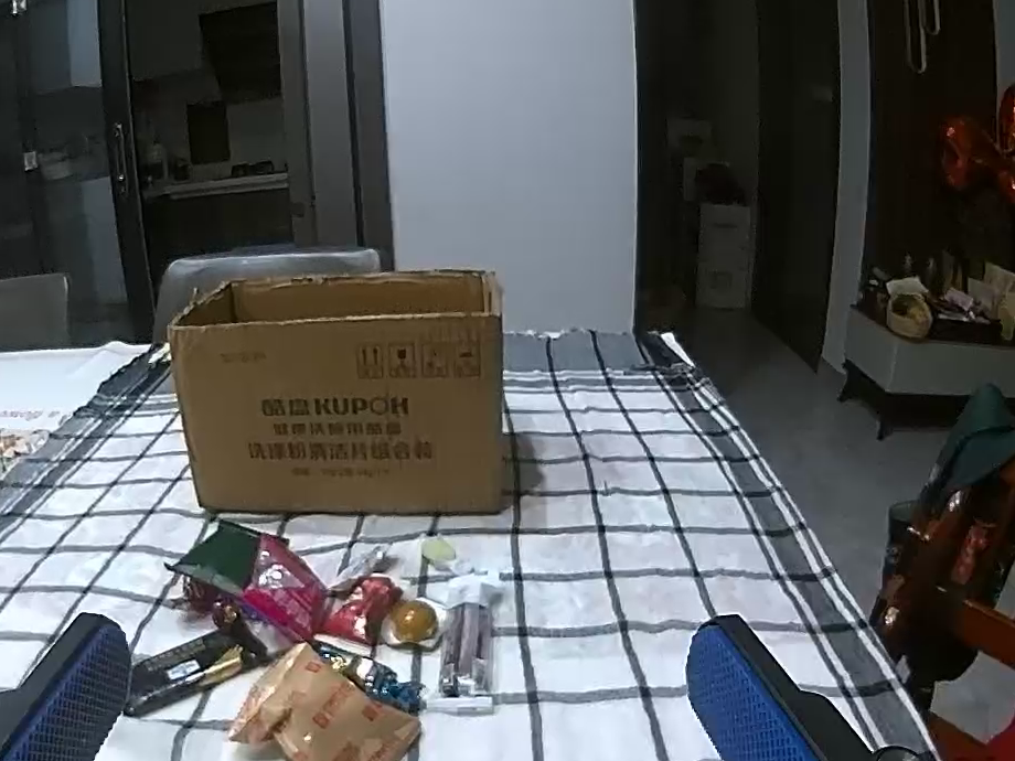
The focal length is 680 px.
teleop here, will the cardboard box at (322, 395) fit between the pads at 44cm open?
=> Yes.
